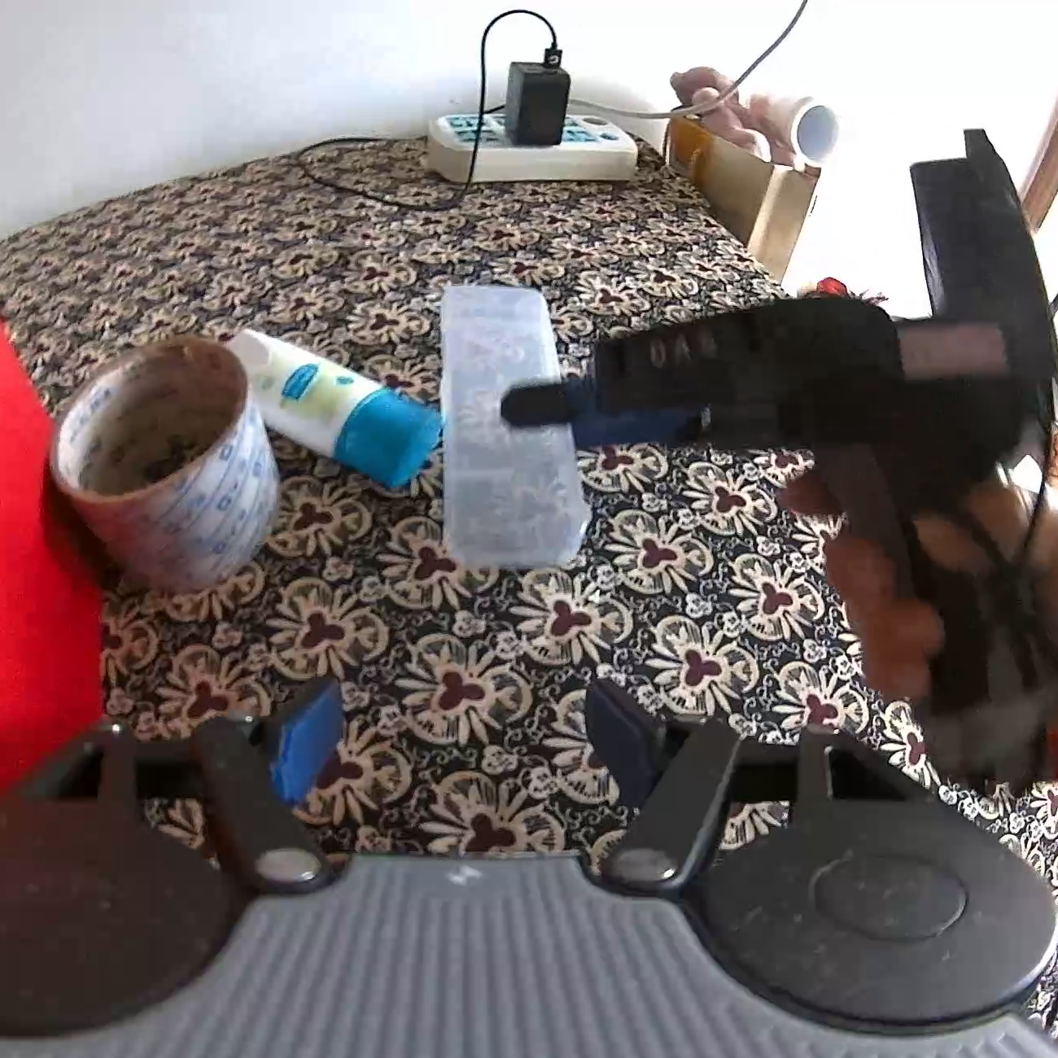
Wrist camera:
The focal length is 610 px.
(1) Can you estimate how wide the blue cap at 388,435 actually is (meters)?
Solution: It measures about 0.036 m.
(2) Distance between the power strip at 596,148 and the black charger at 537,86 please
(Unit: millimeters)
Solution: Roughly 80 mm in a straight line.
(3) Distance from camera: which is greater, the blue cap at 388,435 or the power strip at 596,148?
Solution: I think the power strip.
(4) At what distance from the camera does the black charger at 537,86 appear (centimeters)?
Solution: It's 33.9 cm away.
